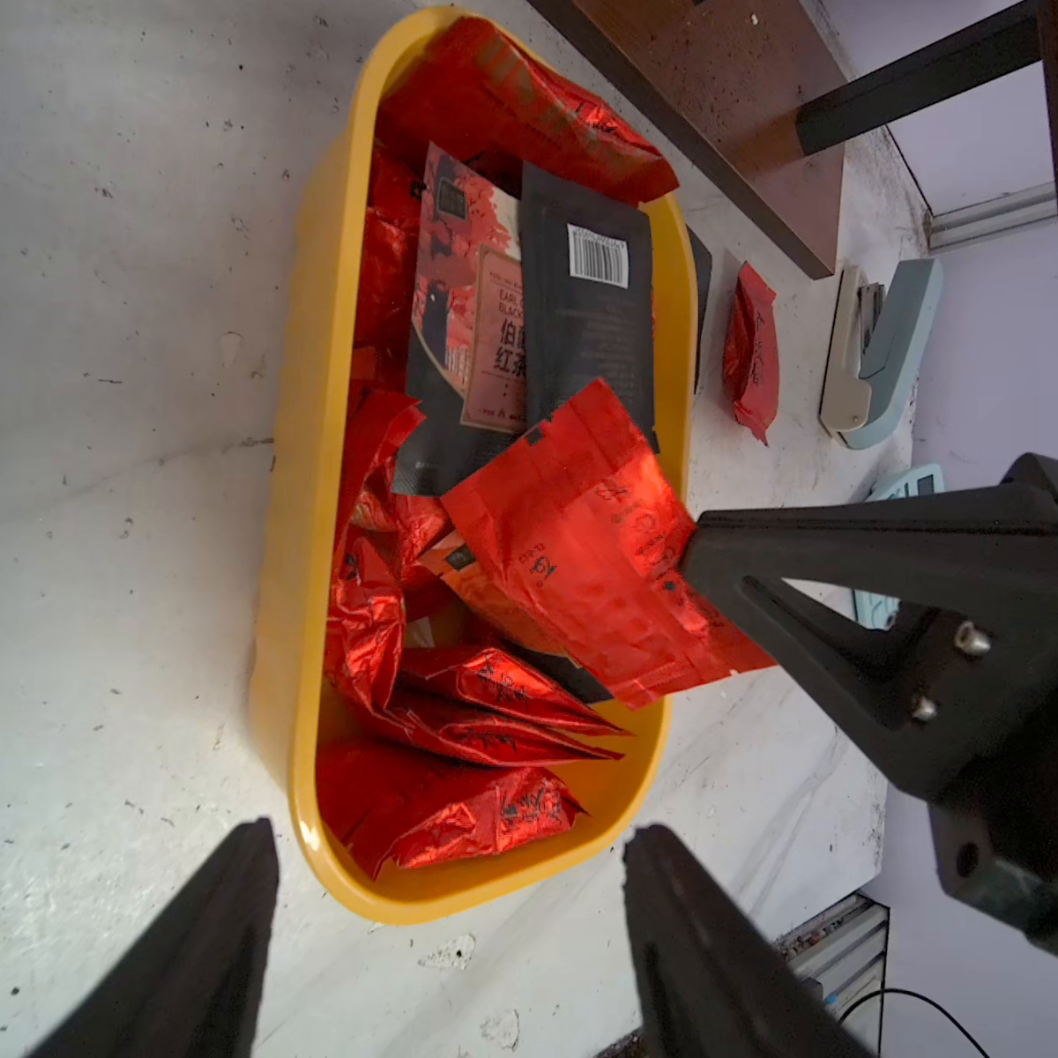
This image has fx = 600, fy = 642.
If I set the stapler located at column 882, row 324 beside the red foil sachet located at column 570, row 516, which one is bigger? the stapler
